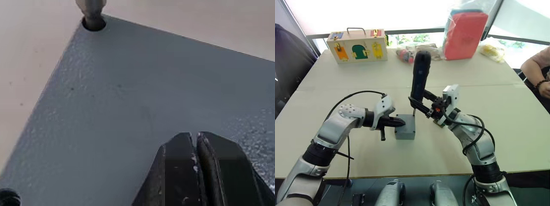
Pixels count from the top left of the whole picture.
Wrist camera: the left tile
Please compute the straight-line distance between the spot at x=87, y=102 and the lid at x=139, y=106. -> 1.4 cm
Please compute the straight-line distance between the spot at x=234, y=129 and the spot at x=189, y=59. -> 2.6 cm
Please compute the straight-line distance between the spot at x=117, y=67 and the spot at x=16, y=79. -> 7.8 cm
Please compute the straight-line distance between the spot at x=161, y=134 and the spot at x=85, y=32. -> 4.1 cm
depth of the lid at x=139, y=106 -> 11.1 cm
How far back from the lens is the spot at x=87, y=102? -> 11.0 cm
